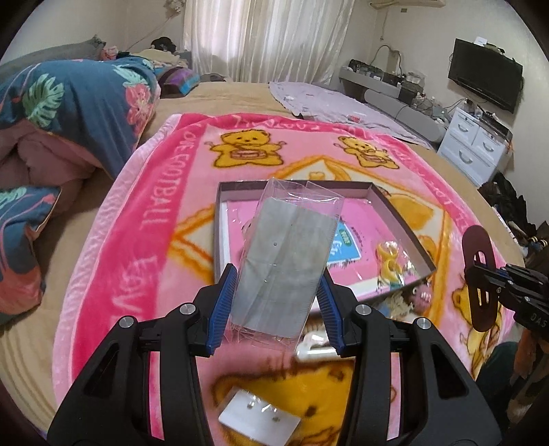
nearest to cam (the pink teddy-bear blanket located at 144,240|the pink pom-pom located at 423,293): the pink pom-pom
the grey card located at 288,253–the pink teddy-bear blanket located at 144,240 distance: 27 cm
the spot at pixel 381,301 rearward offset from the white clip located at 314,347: 4 cm
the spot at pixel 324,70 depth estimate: 232 cm
